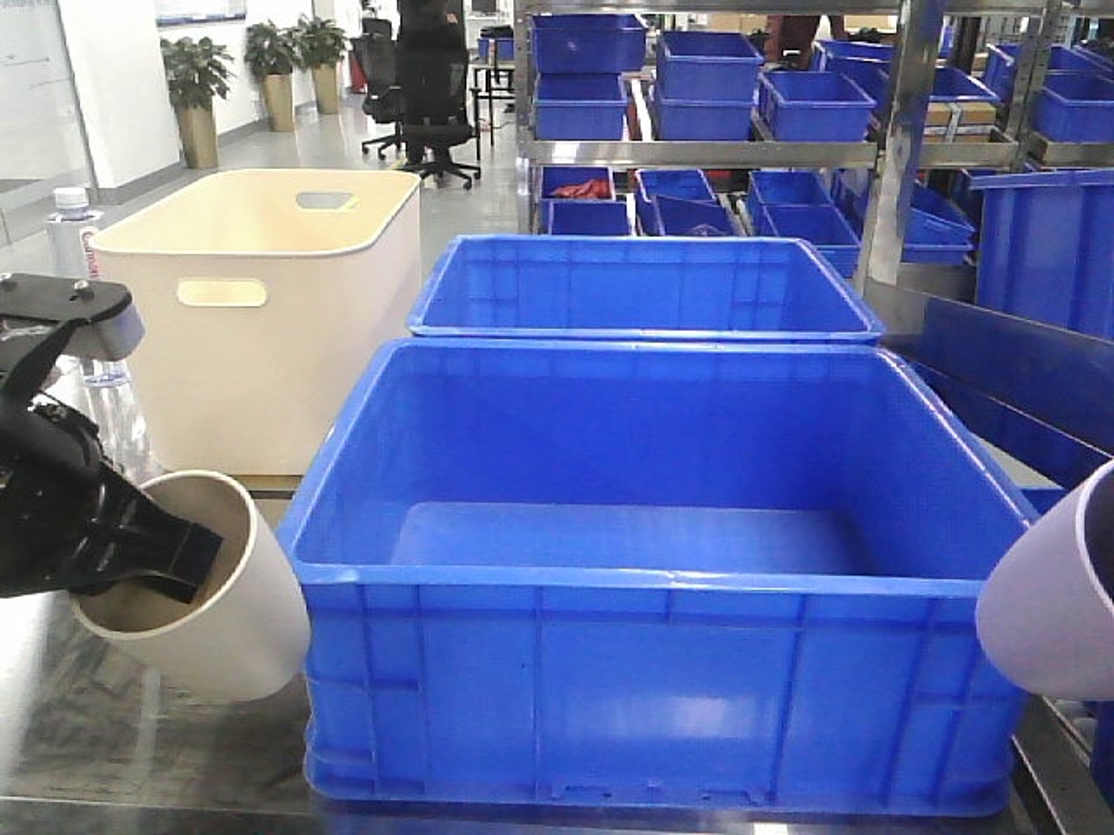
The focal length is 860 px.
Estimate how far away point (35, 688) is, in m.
0.596
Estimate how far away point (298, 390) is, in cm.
79.4
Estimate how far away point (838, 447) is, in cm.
74.5
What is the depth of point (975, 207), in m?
0.989
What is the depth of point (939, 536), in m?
0.585
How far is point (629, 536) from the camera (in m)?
0.742
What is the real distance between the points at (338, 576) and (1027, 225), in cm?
81.0
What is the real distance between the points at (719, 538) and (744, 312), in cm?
39.7
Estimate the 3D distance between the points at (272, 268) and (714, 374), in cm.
38.9
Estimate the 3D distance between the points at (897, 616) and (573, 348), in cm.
35.8
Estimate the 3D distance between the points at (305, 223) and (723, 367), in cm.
62.2
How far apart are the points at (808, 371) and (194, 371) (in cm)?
55.3
